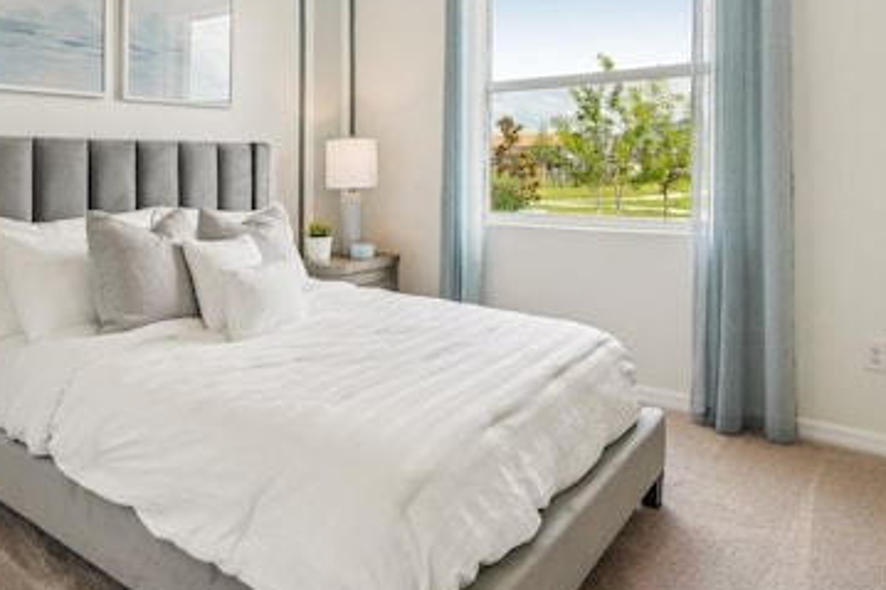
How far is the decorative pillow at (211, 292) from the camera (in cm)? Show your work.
Edges: (222, 239), (222, 335)
Physical size ≈ 32.9 cm
Size in the image = 335 - 239 = 96 px
Focal length ≈ 690 px
Distance = focal length × physical size / size in the image = 690 × 32.9 / 96 = 236.5 cm
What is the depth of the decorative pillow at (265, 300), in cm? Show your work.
Edges: (223, 300), (307, 300)
Physical size ≈ 28.0 cm
Size in the image = 307 - 223 = 84 px
Distance = focal length × physical size / size in the image = 690 × 28.0 / 84 = 230.0 cm
